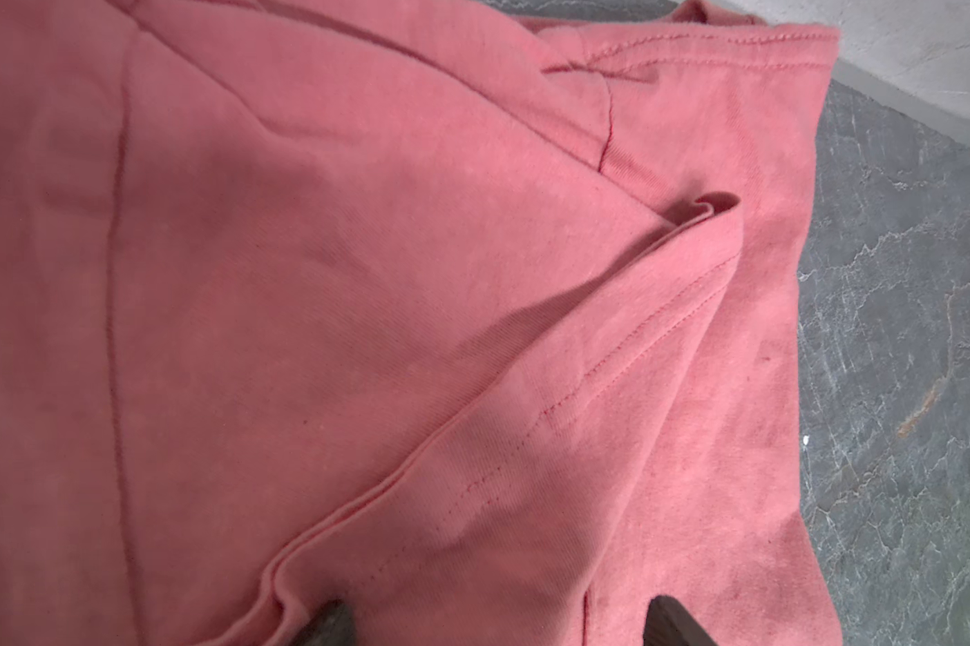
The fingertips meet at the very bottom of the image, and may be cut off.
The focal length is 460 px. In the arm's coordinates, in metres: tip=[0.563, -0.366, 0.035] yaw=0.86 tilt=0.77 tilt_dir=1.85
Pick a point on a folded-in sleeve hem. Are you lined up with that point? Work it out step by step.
Folded-in sleeve hem: pixel (483, 434)
Spot straight below the gripper: (469, 621)
Offset right in the image ≈ 0.001 m
Offset up in the image ≈ 0.038 m
Image right, in the arm's axes = (cos(yaw), sin(yaw)) = (cos(0.86), sin(0.86)) = (0.652, 0.758)
Image up, in the arm's axes = (-sin(yaw), cos(yaw)) = (-0.758, 0.652)
Move = offset right × image right + offset up × image up = 0.001 × (0.652, 0.758) + 0.038 × (-0.758, 0.652) = (-0.028, 0.026) m
Target = tip + move = (0.563, -0.366) + (-0.028, 0.026) = (0.535, -0.340) m
Length of the move = √((-0.028)² + 0.026²) = 0.038 m
Lined up (within 0.02 m)? 0.038 ≥ 0.02, so no
